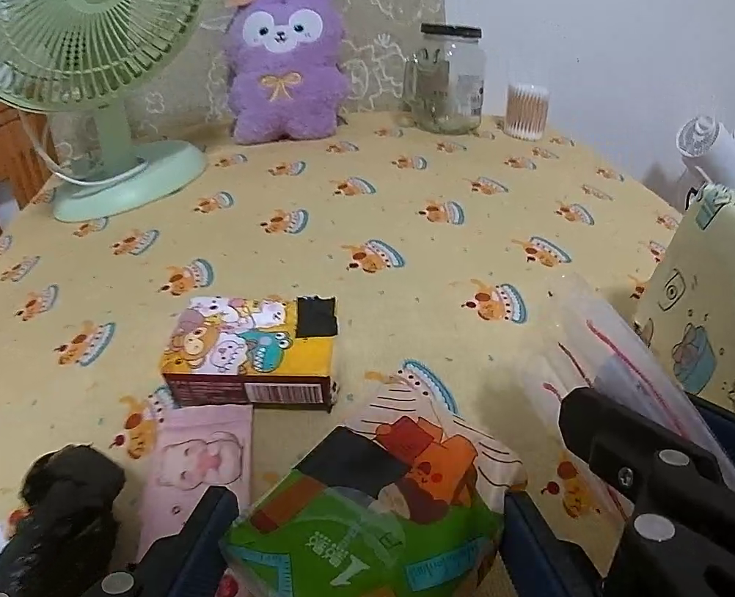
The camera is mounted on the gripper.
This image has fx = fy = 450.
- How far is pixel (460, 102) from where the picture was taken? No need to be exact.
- 506 millimetres
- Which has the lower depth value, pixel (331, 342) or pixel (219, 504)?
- Pixel (219, 504)
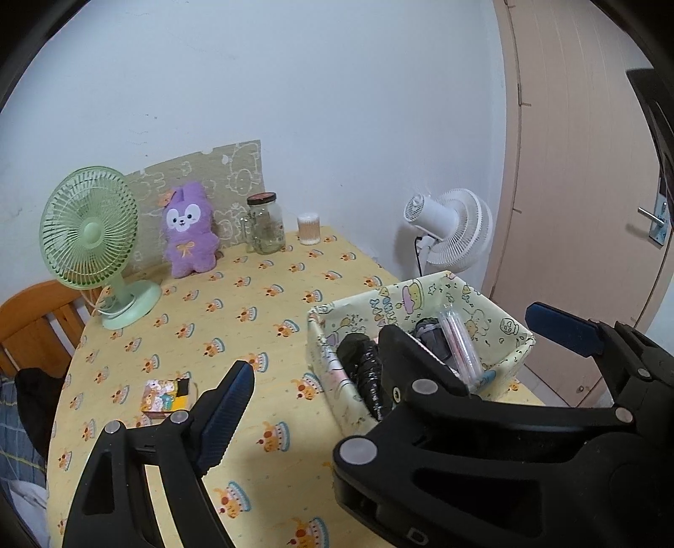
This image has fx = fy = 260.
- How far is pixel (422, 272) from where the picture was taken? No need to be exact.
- 829 millimetres
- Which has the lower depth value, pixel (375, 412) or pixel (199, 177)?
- Pixel (375, 412)
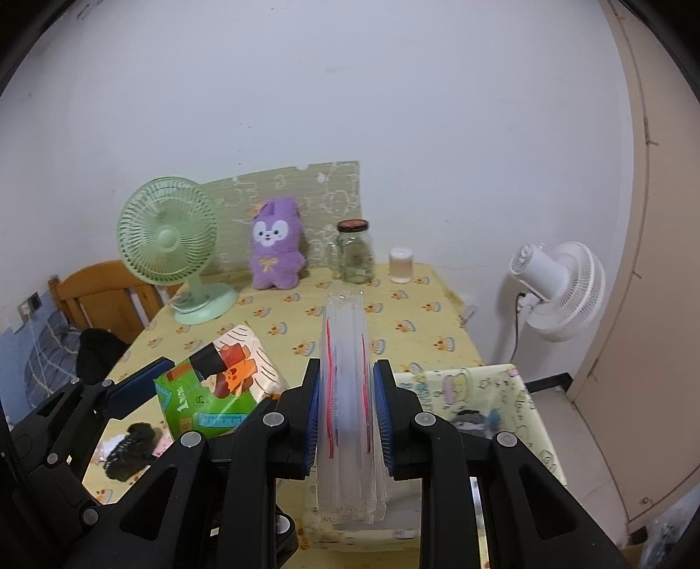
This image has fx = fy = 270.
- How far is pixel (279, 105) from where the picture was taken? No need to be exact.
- 520 millimetres
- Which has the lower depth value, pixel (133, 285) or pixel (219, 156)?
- Pixel (219, 156)
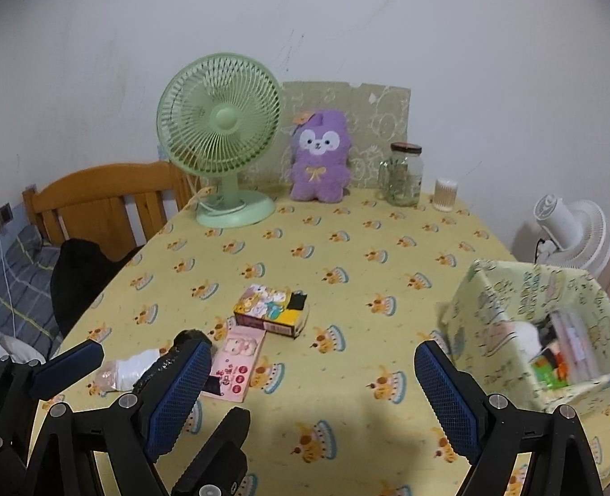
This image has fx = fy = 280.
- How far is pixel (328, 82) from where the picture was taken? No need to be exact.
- 588 millimetres
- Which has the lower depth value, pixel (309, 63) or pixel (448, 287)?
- Pixel (448, 287)
